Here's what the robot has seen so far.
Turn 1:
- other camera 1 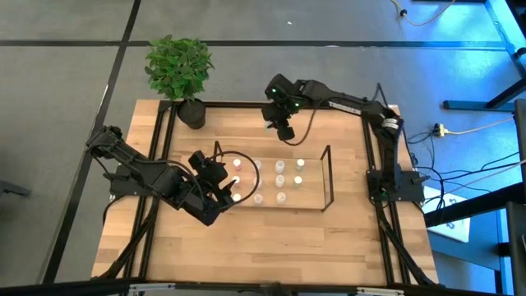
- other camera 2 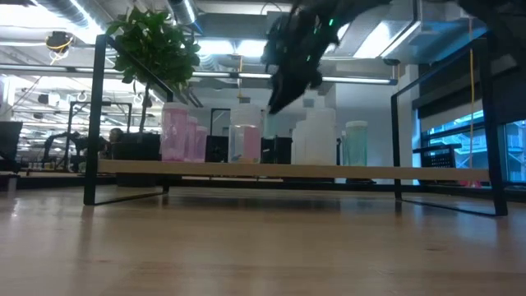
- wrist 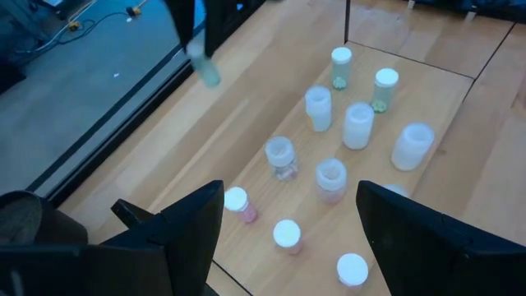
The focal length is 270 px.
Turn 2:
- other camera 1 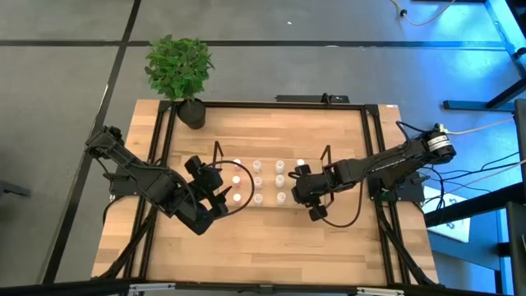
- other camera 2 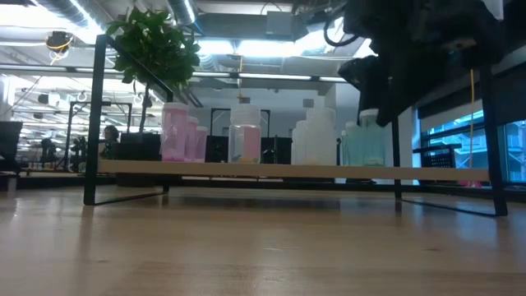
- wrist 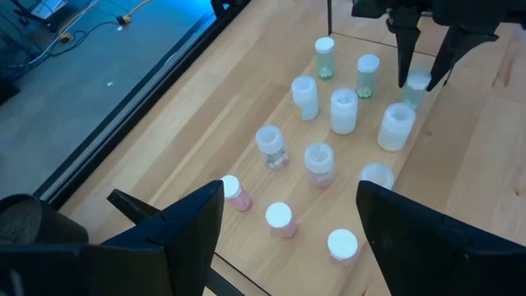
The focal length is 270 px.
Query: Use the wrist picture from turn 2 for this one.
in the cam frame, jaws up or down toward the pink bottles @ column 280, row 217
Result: down
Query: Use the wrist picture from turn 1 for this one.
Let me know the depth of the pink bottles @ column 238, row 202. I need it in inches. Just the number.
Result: 11.2
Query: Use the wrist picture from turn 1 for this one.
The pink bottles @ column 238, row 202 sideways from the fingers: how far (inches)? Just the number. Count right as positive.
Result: -1.5
